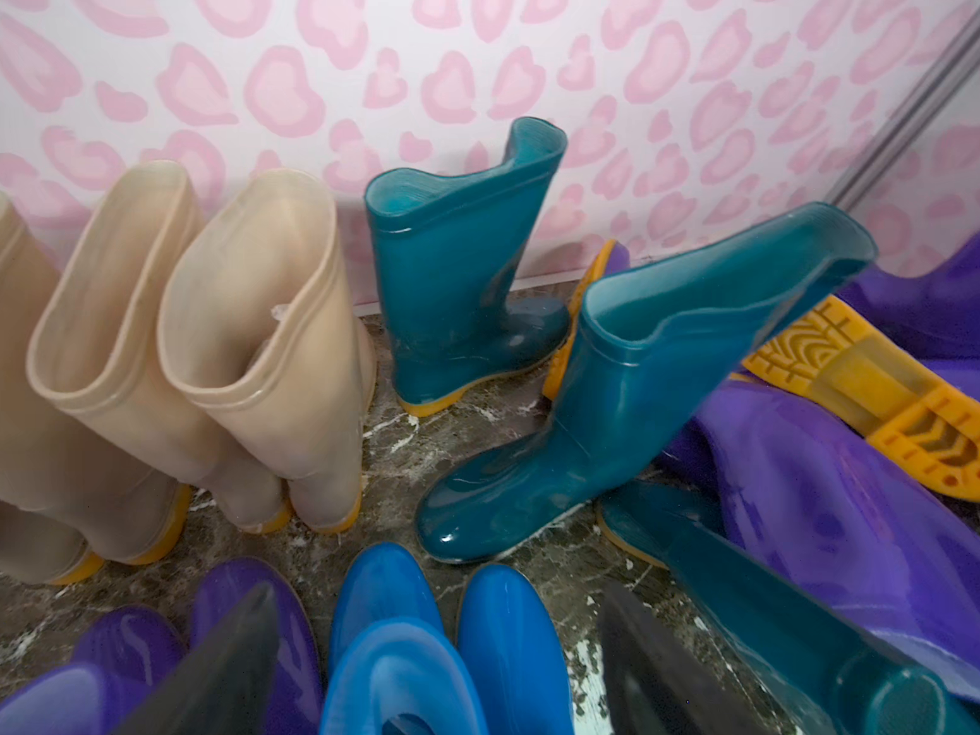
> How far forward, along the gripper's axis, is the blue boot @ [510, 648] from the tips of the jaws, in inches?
Around 5.1 inches
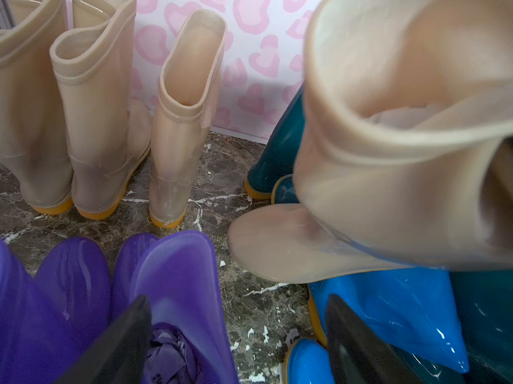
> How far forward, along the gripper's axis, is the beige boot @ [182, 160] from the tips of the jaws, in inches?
Around 6.3 inches
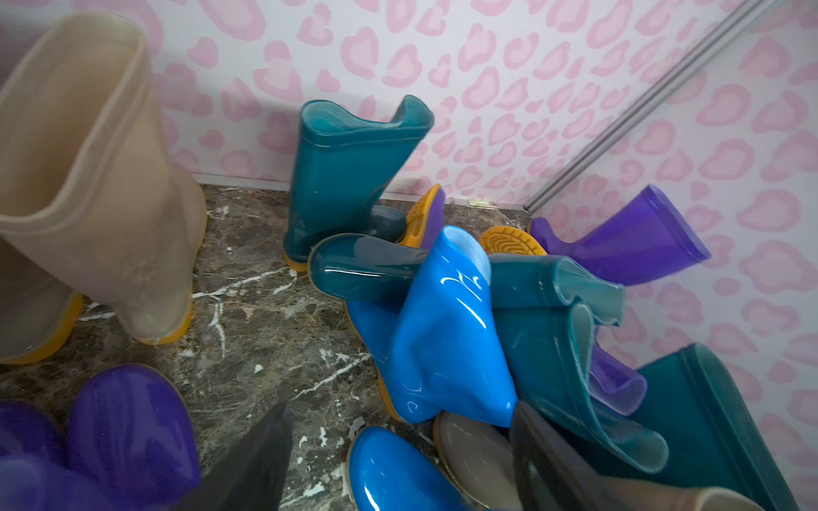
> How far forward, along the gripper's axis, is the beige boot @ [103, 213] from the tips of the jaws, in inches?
Around 3.7 inches
